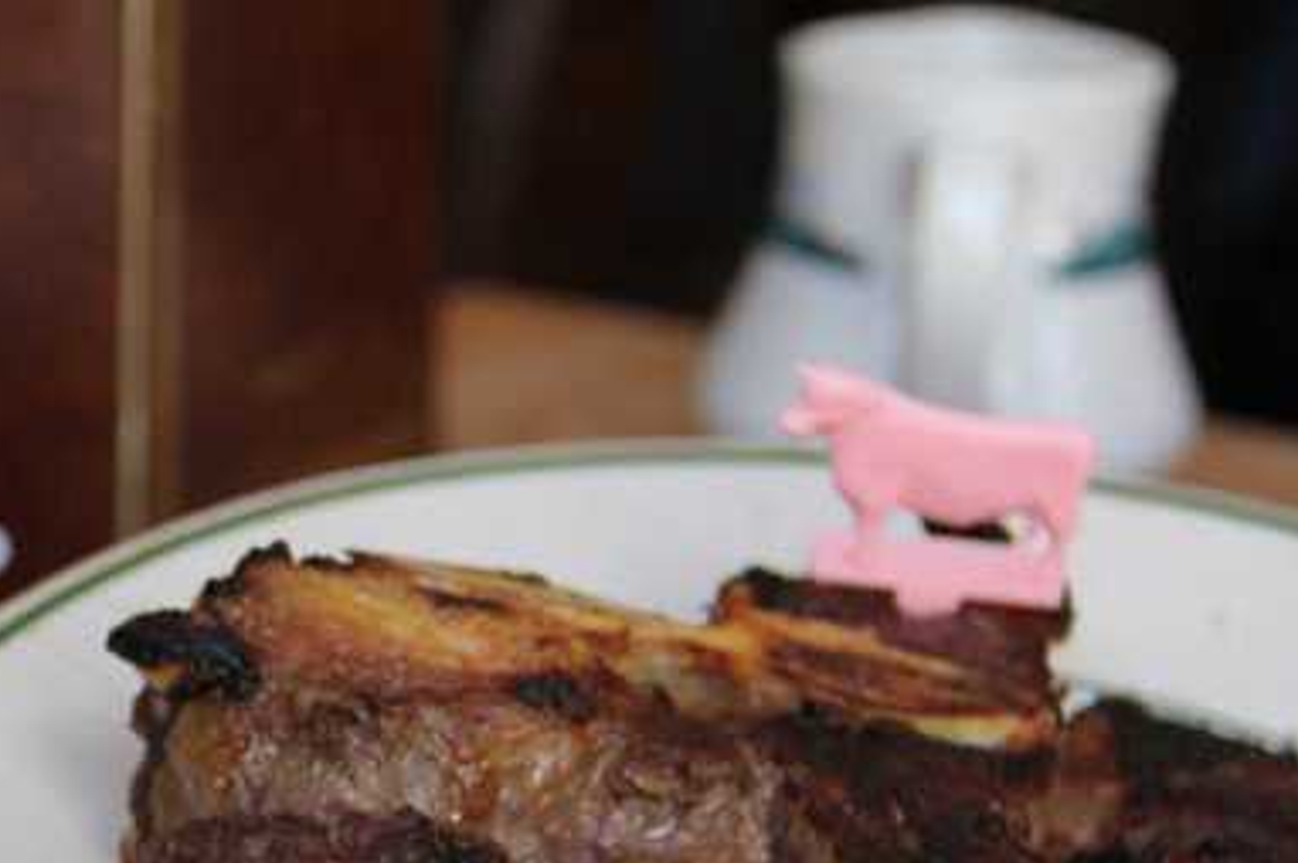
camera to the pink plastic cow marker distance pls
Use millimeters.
666mm.

